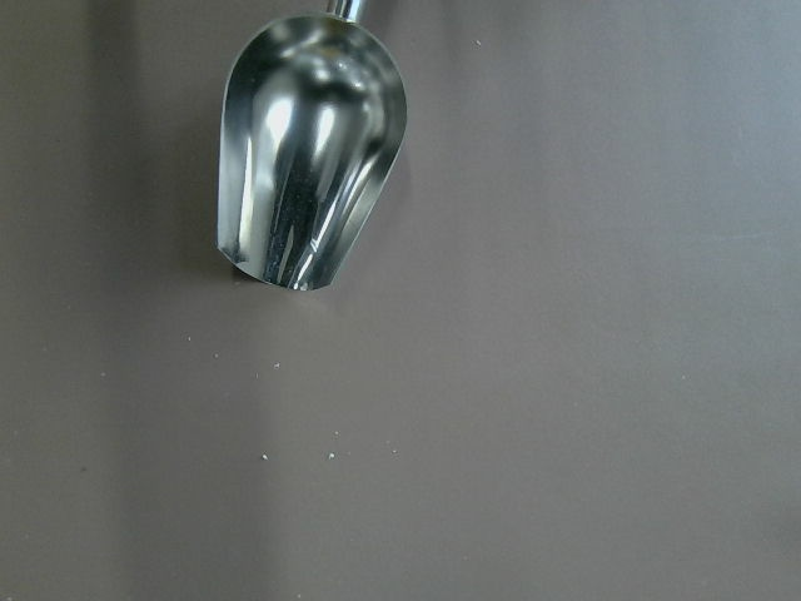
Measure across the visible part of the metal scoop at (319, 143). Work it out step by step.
True size: about 9.4 cm
Opposite edges: (221, 139), (398, 148)
Size in the image = sqrt((398 - 221)^2 + (148 - 139)^2) = 177 px
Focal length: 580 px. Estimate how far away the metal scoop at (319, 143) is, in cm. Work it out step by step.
Depth = focal length * true size / size in the image = 580 * 9.4 / 177 = 30.8 cm
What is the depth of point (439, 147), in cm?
34.7
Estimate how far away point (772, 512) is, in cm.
36.4
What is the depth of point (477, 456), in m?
0.35
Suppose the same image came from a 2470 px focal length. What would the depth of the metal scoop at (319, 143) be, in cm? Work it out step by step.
Depth = focal length * true size / size in the image = 2470 * 9.4 / 177 = 131.2 cm
